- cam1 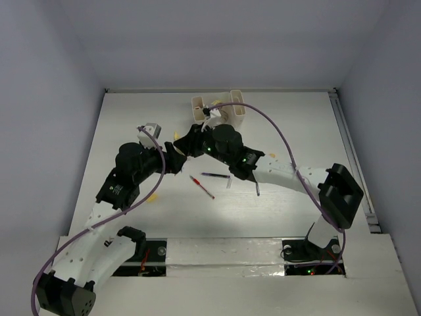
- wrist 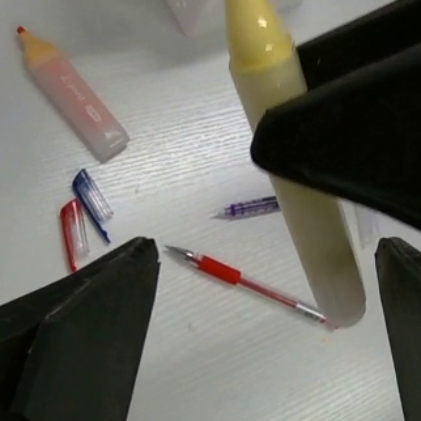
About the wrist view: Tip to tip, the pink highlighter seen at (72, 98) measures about ten centimetres.
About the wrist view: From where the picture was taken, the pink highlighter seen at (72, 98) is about thirty-three centimetres away.
